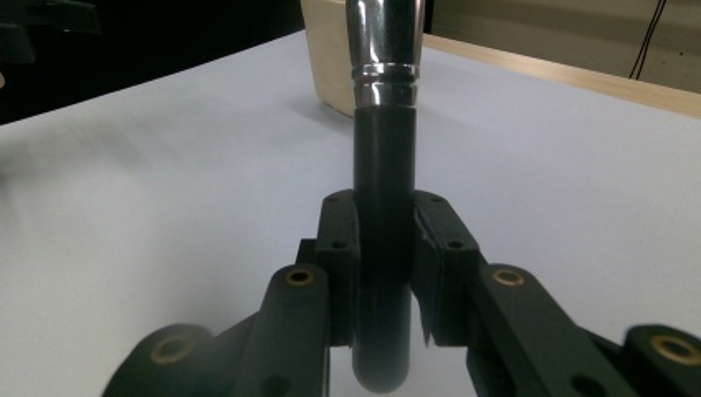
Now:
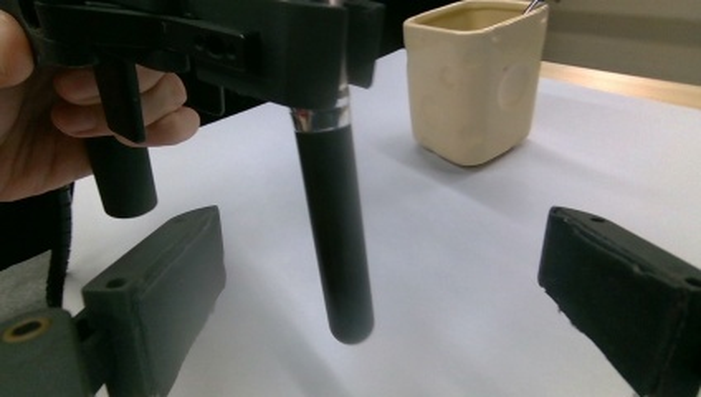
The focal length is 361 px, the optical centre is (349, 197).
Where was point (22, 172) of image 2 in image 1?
out of view
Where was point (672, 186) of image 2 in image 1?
[501, 129]
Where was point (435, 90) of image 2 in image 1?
[327, 51]
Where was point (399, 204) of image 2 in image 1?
[298, 147]
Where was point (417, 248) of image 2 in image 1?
[307, 178]
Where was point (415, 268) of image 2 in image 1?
[303, 191]
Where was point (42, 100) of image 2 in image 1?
out of view
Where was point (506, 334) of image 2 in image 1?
hidden
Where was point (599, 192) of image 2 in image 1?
[451, 135]
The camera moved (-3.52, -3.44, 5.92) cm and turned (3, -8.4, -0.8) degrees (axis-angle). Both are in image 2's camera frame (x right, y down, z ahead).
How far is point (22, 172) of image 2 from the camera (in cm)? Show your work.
In image 1: out of view, so can't triangulate
Depth by eye ≈ 15.6 cm
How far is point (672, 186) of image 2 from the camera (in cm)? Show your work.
In image 1: (501, 129)
Lens distortion: small
With the camera's turn undone = (501, 129) rotated by (-3, 8.4, 0.8) degrees = (567, 147)
Disparity in x = 567 − 672 = -105 px
Pixels from centre = 567 − 349 = 218 px
Depth = (focal length × move right − pixels from centre × move ahead) ÷ disparity = (361 × (-3.52) − 218 × 5.92) ÷ (-105) = (-1270.72 − 1290.56) ÷ (-105) = -2561.28 ÷ (-105) = 24.4 cm
